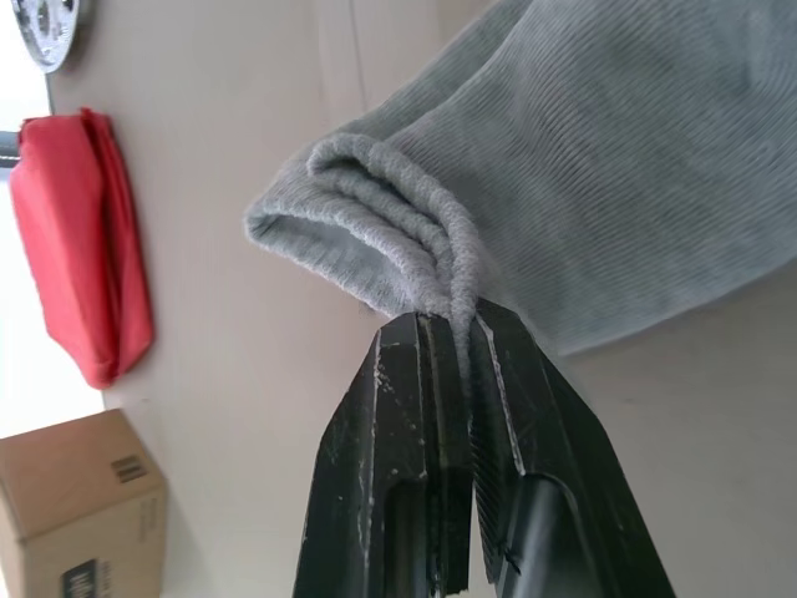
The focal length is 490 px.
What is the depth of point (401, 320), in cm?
8.0
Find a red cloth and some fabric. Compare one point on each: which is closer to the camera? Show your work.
Red cloth: pixel (70, 189), depth: about 35.7 cm
Fabric: pixel (585, 168), depth: about 10.7 cm
Compare the depths: 10.7 < 35.7
Closer: fabric
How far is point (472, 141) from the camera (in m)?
0.118
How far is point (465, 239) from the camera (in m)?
0.095
